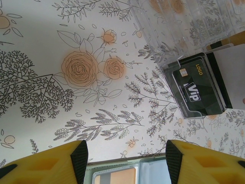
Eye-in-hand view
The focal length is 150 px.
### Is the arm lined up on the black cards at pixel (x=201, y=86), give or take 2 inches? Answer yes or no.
No.

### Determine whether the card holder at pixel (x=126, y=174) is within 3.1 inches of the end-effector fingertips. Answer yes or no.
No.

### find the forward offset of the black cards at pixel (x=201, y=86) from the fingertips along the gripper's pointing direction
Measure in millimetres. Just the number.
118

